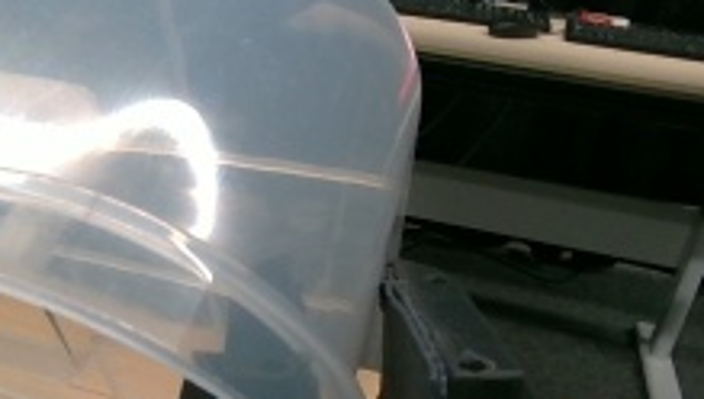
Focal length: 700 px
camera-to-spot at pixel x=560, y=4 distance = 1.57 metres
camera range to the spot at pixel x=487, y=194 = 1.72 metres
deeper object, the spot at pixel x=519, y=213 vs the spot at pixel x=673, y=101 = the spot at pixel x=519, y=213
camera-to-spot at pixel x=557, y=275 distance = 2.11 metres
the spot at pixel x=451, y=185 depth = 1.73 metres
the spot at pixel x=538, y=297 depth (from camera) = 1.98 metres
